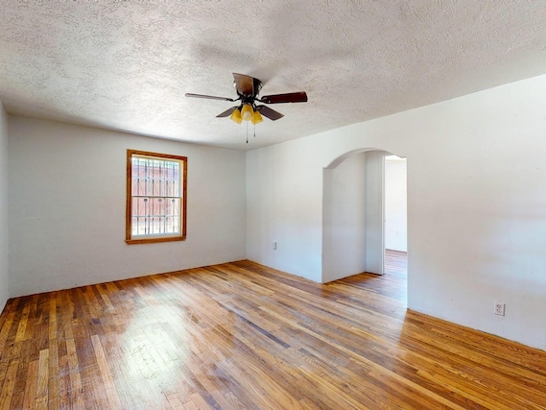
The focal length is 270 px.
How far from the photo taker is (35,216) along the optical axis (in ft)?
12.1

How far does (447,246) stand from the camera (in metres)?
3.05

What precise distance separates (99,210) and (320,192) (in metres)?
3.50

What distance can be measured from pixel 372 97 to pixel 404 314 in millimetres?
2471

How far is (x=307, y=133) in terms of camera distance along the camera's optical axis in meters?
4.46

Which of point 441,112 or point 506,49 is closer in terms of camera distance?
point 506,49

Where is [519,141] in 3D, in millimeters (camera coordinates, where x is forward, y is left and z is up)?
(2611, -2288, 588)

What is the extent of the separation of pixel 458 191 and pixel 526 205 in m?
0.55

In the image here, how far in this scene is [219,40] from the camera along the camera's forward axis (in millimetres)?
1896

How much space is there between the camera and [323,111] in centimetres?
338

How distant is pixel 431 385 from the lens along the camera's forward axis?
6.45 feet

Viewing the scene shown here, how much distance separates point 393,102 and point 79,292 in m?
4.79

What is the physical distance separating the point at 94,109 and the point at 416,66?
3520 millimetres

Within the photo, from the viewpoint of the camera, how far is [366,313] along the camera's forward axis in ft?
10.6

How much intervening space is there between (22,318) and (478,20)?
481cm

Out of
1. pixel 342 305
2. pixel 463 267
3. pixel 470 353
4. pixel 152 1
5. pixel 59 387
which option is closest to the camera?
pixel 152 1

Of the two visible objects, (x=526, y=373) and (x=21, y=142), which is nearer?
(x=526, y=373)

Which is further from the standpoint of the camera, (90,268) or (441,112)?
(90,268)

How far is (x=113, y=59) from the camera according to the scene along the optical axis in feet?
6.95

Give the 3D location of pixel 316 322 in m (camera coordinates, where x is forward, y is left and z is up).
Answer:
(2.98, -0.46, -1.27)

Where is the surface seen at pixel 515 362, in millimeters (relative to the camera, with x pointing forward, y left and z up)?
(2280, -1968, -1279)

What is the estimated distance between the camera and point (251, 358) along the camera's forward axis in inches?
89.2

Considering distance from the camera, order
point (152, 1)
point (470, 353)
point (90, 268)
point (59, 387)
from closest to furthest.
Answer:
point (152, 1)
point (59, 387)
point (470, 353)
point (90, 268)
